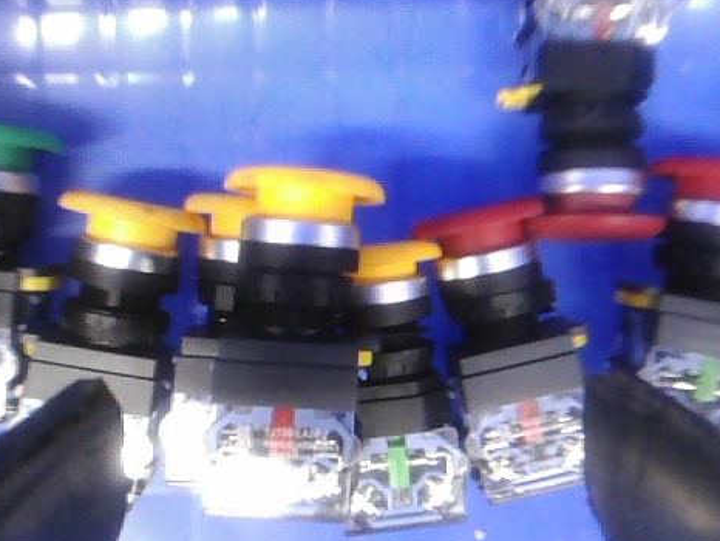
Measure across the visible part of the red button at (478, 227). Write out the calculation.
Real size ~ 1.2 cm
Edges: (475, 210), (484, 252)
Size in pixels = sqrt((484 - 475)**2 + (252 - 210)**2) = 43 px
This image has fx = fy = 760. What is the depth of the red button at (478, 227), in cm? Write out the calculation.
Depth = focal length * real size / size in pixels = 760 * 1.2 / 43 = 21.2 cm
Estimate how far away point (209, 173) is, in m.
0.227
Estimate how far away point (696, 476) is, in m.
0.083
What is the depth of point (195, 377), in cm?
20.0
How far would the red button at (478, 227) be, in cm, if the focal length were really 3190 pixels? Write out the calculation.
Depth = focal length * real size / size in pixels = 3190 * 1.2 / 43 = 89.0 cm
